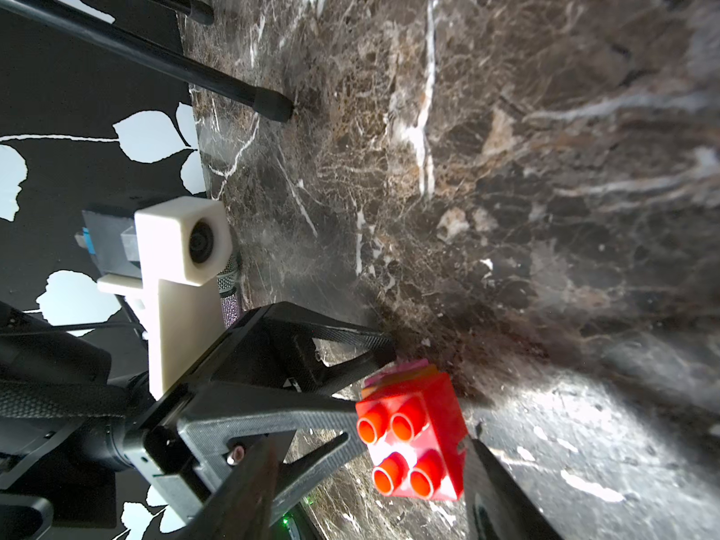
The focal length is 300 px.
How close are the fingertips to the red end brick @ (409, 444), distance-wise? ~0.019 metres
